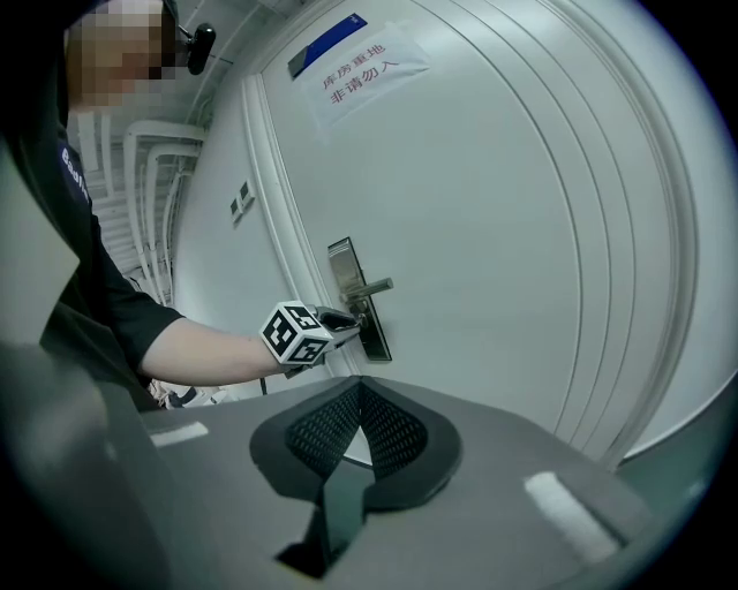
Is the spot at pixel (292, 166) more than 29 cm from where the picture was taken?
yes
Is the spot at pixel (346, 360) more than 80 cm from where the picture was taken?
no
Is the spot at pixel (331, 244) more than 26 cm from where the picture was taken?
yes
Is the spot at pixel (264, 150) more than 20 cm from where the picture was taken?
yes
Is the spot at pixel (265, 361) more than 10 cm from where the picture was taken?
yes
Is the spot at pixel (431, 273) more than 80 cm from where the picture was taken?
no
